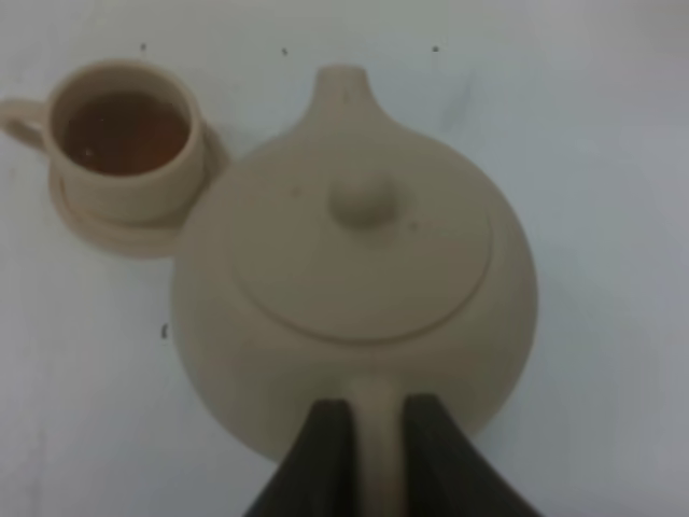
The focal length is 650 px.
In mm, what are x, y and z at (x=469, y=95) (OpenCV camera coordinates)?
(64, -85, 344)

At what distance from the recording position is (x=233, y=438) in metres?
0.261

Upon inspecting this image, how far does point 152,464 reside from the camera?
251mm

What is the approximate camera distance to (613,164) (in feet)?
1.122

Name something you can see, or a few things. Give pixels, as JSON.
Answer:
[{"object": "pot", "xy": [356, 290]}]

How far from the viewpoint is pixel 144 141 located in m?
0.283

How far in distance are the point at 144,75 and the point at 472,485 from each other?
223 millimetres

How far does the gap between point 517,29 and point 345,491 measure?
32.8 centimetres

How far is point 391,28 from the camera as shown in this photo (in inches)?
13.76

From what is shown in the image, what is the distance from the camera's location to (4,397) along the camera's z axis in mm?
249

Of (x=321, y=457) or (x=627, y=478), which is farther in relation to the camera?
(x=627, y=478)

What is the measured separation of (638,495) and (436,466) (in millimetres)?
234

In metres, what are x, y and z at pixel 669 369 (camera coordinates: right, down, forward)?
(0.149, 0.051, 0.307)

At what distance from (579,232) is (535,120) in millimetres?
65

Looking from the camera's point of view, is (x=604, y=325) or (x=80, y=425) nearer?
(x=80, y=425)

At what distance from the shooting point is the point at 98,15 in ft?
1.026

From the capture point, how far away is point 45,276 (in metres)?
0.268

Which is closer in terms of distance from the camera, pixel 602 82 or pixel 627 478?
pixel 627 478
